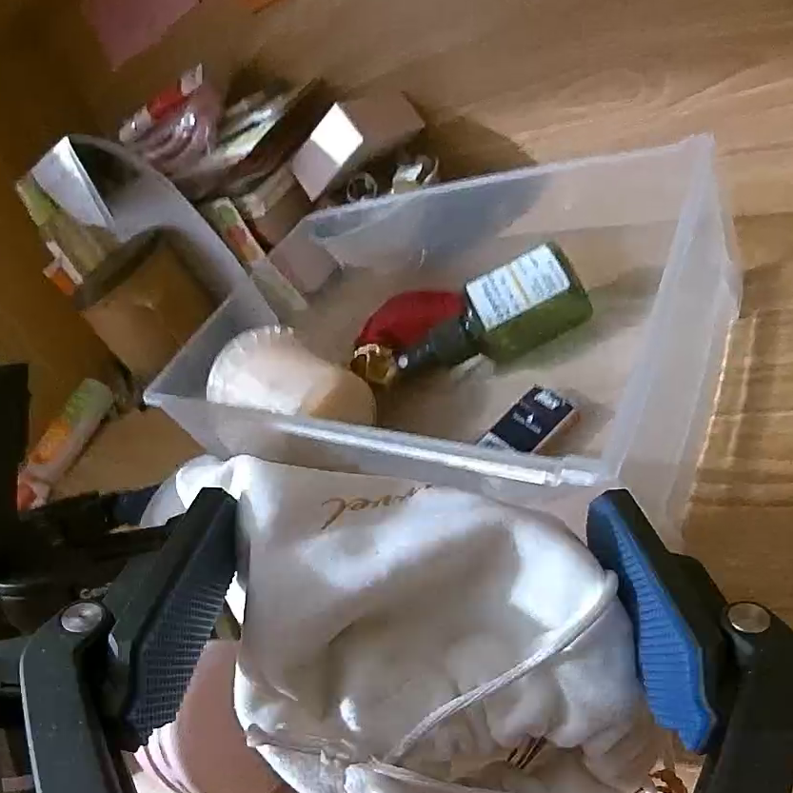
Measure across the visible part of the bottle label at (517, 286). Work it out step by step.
Physical span ≈ 4.3 cm
Edges: (474, 309), (560, 264)
Apparent span = sqrt((560 - 474)^2 + (309 - 264)^2) = 97 px
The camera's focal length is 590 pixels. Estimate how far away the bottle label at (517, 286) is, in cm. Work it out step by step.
Distance from the camera = focal length * physical span / apparent span = 590 * 4.3 / 97 = 26.2 cm
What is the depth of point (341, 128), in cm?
36.3
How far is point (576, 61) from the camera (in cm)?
33.4
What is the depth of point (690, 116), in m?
0.324
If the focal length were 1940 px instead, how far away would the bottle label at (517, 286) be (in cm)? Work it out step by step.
Distance from the camera = focal length * physical span / apparent span = 1940 * 4.3 / 97 = 86.0 cm
